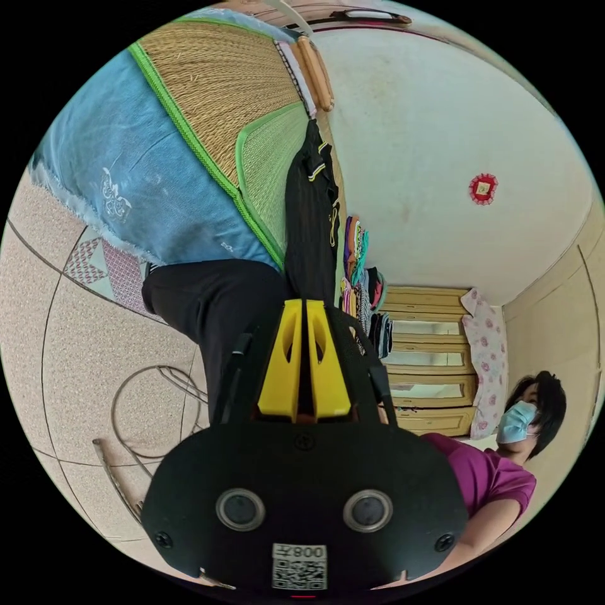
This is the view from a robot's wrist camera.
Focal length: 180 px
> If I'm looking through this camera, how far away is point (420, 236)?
1.561m
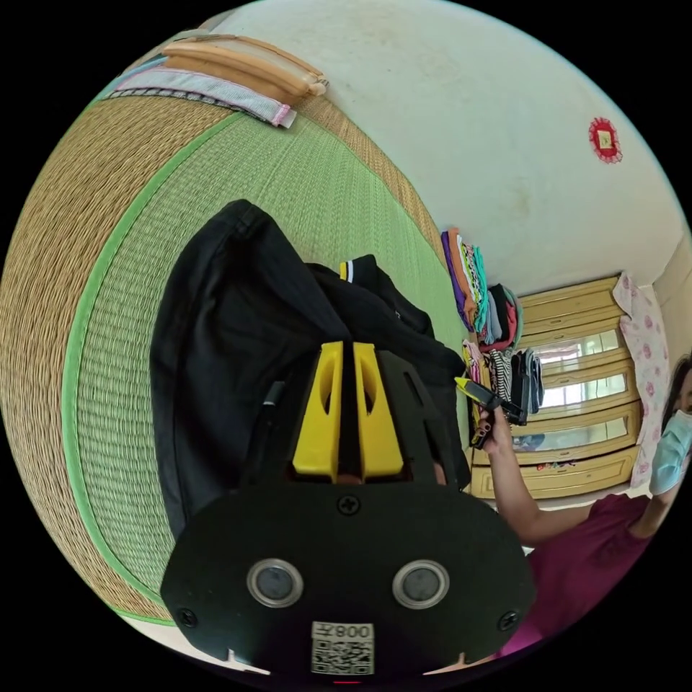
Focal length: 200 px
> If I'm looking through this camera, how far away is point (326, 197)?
0.291m
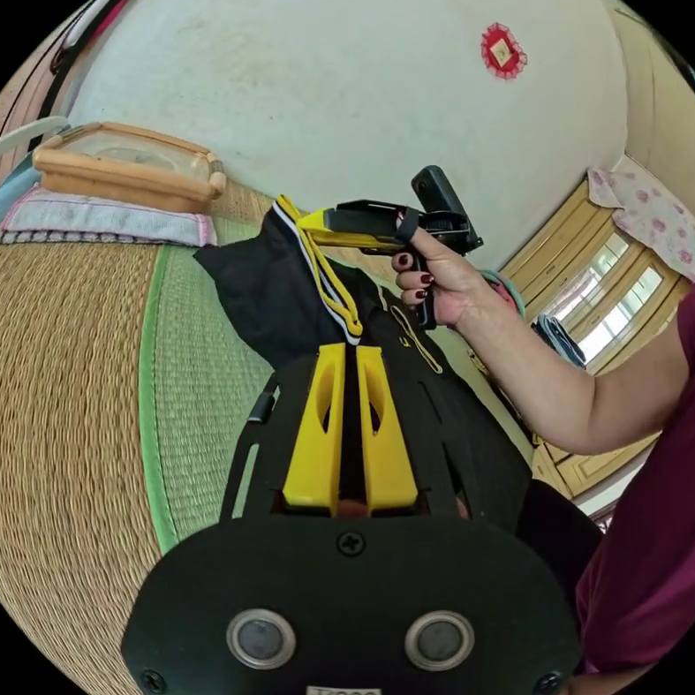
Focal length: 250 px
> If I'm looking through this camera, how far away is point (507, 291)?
1.556m
